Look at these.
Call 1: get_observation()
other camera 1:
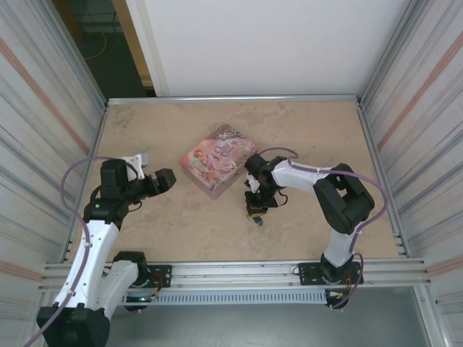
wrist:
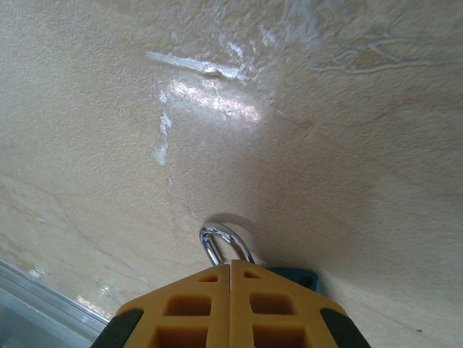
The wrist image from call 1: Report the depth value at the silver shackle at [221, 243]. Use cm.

10.4 cm.

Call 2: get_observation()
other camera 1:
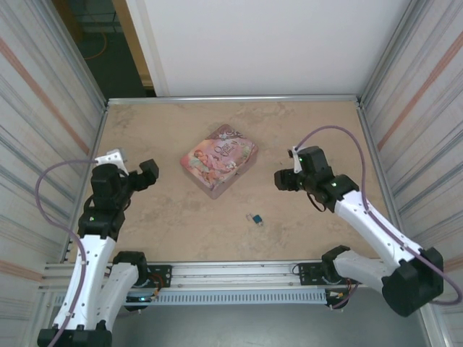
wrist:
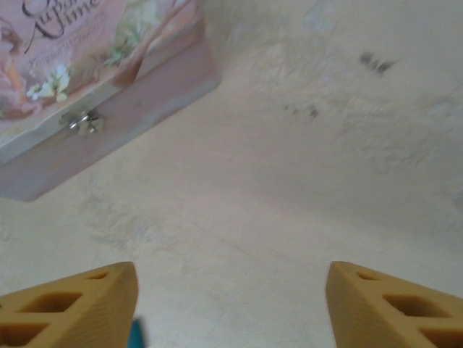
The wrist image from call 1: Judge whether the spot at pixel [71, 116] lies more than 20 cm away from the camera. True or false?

False.

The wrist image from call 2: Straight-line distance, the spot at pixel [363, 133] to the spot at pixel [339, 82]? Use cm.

5.3 cm.

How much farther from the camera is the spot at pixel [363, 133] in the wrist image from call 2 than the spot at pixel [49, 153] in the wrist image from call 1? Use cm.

13.4 cm.

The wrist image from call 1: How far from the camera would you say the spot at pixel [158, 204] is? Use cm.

10.5 cm.

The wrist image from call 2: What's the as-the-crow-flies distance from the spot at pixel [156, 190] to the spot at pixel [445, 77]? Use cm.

28.0 cm.

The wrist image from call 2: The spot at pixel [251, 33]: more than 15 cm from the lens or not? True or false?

True.

